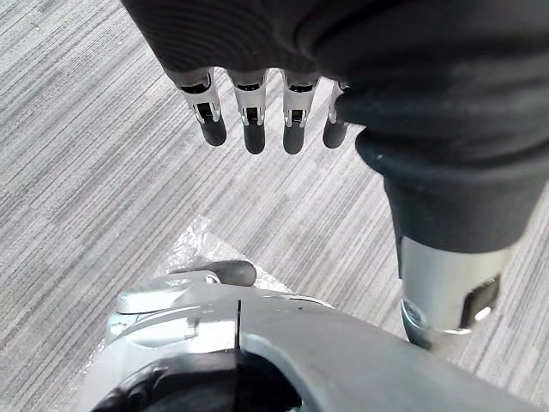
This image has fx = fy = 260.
Can you estimate how far the spot at <371, 114> is from the spot at <151, 246>, in cm? Return JSON.
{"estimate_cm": 52.7}
Identify whichever of the spot at <151, 246> and the spot at <416, 201> lies farther from the camera. Return JSON.
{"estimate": "spot at <151, 246>"}
Given the spot at <86, 333> and the spot at <371, 114>, return the one closer to the camera. Return JSON.
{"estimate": "spot at <371, 114>"}
How far off is the spot at <389, 245> from whoever took this picture, in cm? Return JSON.
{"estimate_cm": 58.5}
For this image, is the spot at <38, 232> less than 40cm away from the camera? Return JSON.
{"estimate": false}
More than 33cm between the camera and the spot at <45, 249>? Return JSON.
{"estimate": true}
